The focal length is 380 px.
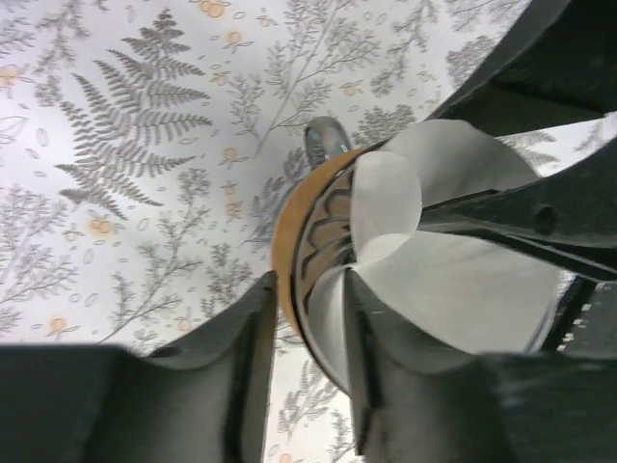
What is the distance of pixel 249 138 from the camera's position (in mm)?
290

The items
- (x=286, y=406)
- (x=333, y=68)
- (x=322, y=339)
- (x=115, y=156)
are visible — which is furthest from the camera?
(x=333, y=68)

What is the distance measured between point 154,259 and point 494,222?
24.2 centimetres

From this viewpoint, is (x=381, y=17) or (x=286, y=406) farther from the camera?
(x=381, y=17)

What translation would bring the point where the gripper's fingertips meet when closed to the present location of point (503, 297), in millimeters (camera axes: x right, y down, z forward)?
(78, 7, 2)

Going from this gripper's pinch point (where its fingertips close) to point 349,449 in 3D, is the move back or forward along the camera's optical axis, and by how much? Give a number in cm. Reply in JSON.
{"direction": "back", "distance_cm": 8.5}

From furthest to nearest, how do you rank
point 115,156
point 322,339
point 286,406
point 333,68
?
point 333,68 → point 115,156 → point 322,339 → point 286,406

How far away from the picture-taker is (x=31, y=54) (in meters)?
0.27

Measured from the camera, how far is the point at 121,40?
274mm

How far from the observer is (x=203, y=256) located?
0.944ft

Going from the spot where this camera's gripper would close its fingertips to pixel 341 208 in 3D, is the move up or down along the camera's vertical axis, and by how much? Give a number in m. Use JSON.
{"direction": "up", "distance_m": 0.029}

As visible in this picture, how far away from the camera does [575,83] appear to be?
120 mm

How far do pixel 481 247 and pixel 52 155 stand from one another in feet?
0.95

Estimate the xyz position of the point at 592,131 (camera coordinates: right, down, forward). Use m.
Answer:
(0.248, -0.090, 0.333)

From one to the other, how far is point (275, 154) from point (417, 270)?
17.1 centimetres

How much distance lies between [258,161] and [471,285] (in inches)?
7.49

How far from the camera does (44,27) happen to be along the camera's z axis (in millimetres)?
266

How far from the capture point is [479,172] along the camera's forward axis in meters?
0.15

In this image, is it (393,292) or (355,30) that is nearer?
(393,292)

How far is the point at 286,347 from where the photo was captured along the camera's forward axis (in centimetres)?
8.1

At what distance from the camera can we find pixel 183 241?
0.28 metres

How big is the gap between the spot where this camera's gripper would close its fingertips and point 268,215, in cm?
15.2

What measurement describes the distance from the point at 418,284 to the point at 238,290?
0.562 feet

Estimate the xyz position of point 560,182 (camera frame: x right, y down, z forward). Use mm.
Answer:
(62, -13, 94)

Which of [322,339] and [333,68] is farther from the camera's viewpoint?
[333,68]

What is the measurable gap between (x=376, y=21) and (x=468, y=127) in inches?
8.23

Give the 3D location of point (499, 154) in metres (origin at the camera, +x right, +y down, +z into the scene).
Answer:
(0.070, -0.029, 0.142)
